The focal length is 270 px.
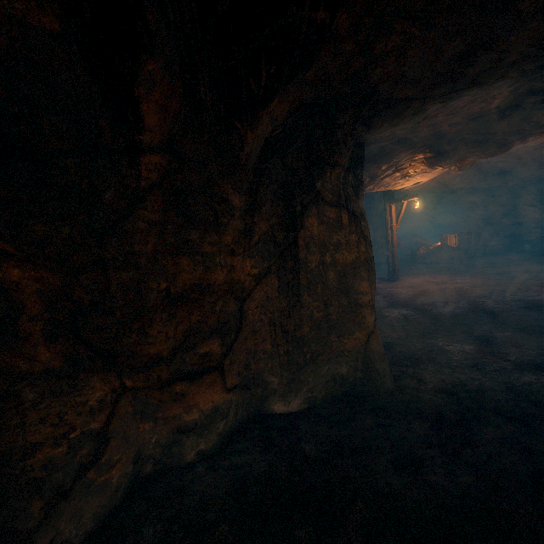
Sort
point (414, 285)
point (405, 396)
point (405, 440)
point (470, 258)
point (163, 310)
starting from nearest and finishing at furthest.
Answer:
point (163, 310) < point (405, 440) < point (405, 396) < point (414, 285) < point (470, 258)

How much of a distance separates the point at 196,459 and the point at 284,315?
7.48 ft

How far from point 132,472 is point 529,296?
1202 cm

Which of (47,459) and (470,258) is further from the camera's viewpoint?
(470,258)

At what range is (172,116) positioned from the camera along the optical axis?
8.18 feet

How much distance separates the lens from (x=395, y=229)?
13945mm

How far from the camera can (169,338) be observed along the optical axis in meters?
2.97

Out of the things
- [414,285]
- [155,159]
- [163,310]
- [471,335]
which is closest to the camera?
[155,159]

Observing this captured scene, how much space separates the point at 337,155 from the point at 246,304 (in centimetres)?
265

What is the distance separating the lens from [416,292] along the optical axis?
37.4ft

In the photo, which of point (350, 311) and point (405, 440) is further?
point (350, 311)

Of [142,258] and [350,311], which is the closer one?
[142,258]

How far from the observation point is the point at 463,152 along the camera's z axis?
28.0 feet

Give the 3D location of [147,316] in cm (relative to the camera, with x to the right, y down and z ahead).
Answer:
(-123, 44, 270)

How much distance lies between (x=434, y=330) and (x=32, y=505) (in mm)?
8065

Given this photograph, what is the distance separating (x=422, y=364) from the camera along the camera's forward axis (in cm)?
550

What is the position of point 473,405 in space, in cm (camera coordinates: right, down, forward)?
(305, 202, 411)

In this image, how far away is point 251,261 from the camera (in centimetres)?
372

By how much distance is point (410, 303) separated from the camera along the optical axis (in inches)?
392

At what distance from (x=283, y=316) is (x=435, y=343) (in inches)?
168

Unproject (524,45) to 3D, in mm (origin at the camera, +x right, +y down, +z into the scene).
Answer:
(2582, -2313, 2777)

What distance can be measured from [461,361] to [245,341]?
4494 mm

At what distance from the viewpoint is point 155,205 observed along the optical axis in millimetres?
2582
